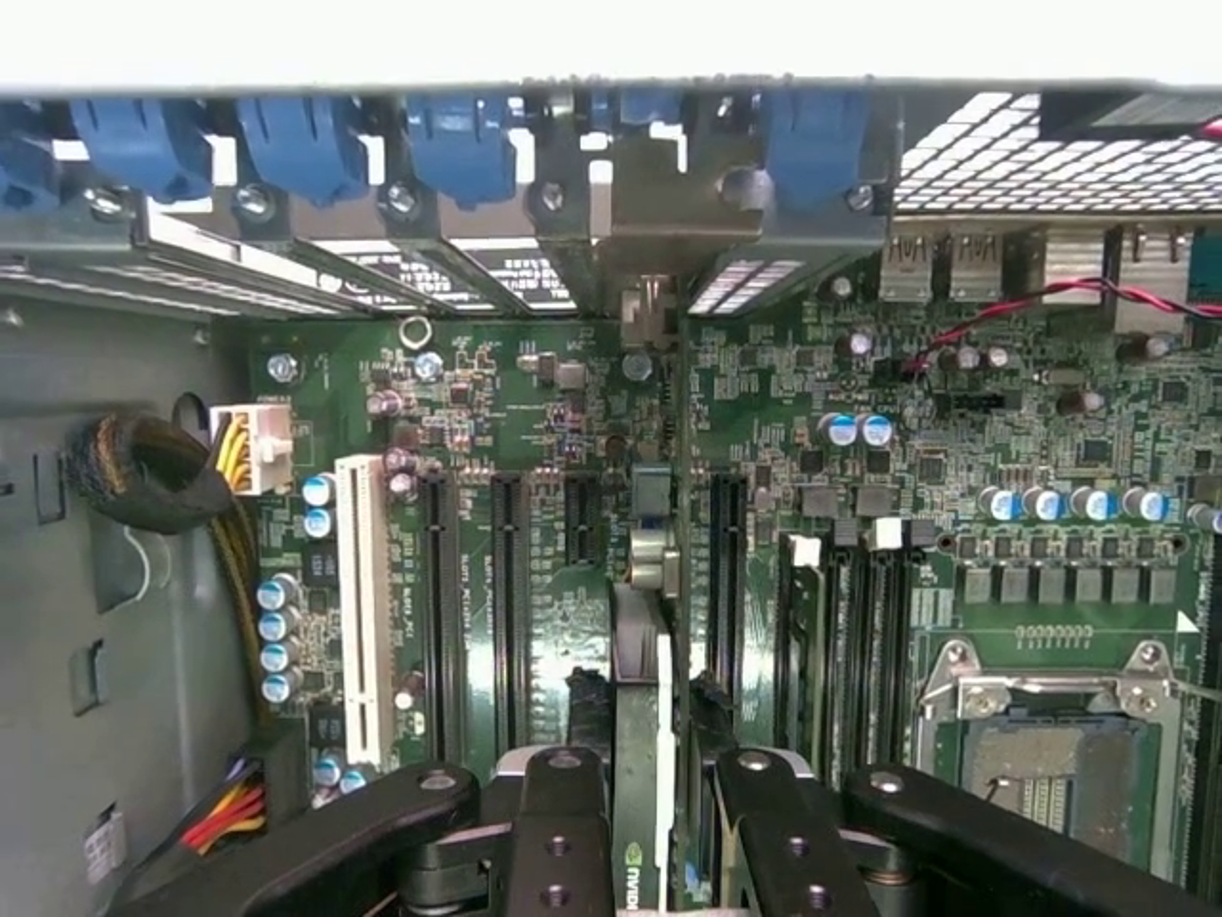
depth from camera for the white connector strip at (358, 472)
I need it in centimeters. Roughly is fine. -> approximately 20 cm
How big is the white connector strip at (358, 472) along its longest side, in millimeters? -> approximately 87 mm
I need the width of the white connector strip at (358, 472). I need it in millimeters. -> approximately 14 mm
